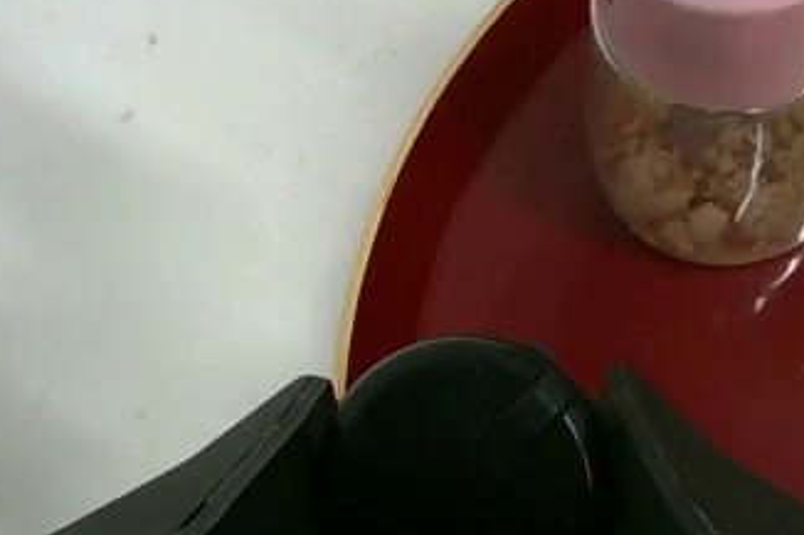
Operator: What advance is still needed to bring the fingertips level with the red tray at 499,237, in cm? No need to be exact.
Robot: roughly 8 centimeters
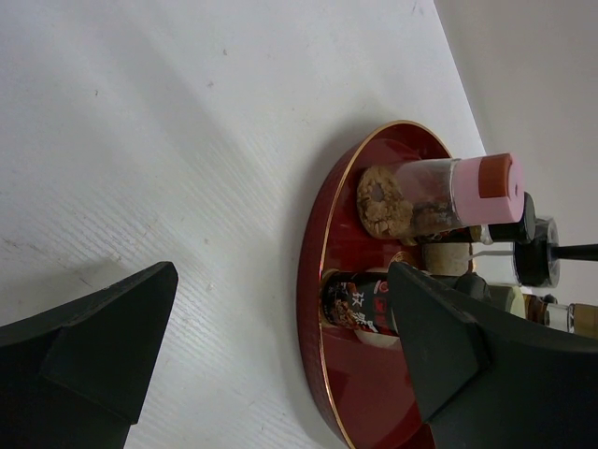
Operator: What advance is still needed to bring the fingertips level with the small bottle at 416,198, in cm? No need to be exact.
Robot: roughly 10 centimeters
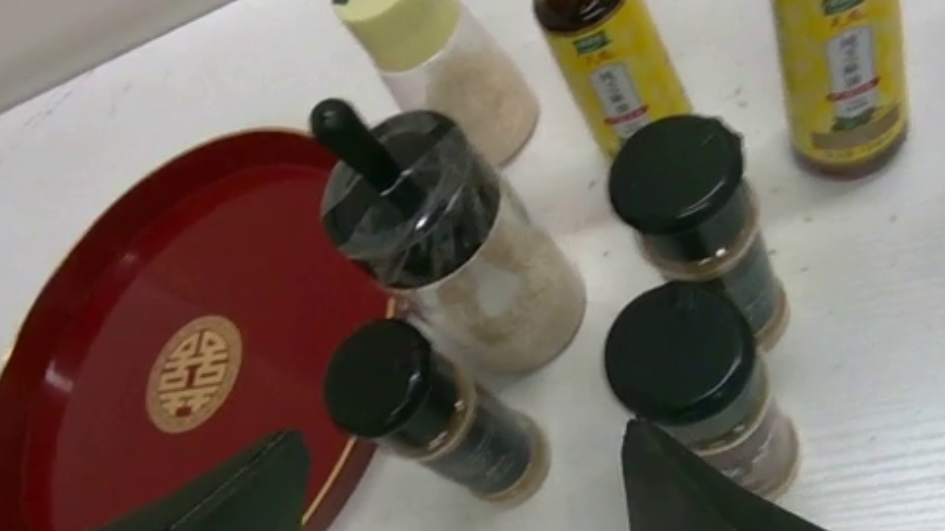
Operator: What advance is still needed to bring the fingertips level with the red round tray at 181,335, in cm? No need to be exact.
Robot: roughly 22 centimeters
